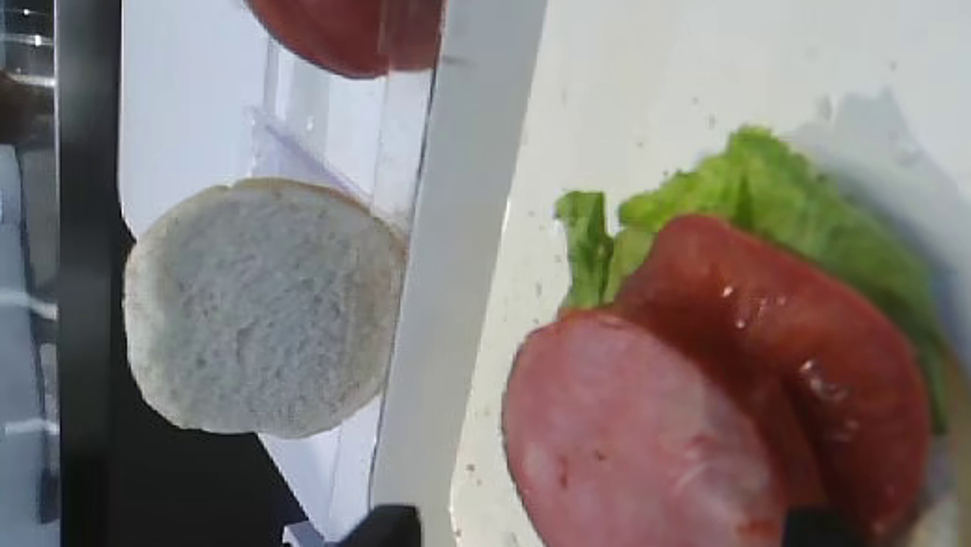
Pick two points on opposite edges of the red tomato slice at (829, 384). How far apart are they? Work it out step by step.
Physical span: about 5.6 cm
Opposite edges: (661, 231), (925, 472)
Span in the image = sqrt((925 - 661)^2 + (472 - 231)^2) = 357 px
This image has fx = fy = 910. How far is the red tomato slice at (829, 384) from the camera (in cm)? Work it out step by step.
Depth = focal length * physical span / span in the image = 910 * 5.6 / 357 = 14.3 cm
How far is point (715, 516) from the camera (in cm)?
14.3
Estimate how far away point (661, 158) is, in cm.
20.8
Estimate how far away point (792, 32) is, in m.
0.176
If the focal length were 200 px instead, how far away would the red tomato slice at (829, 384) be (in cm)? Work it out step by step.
Depth = focal length * physical span / span in the image = 200 * 5.6 / 357 = 3.1 cm
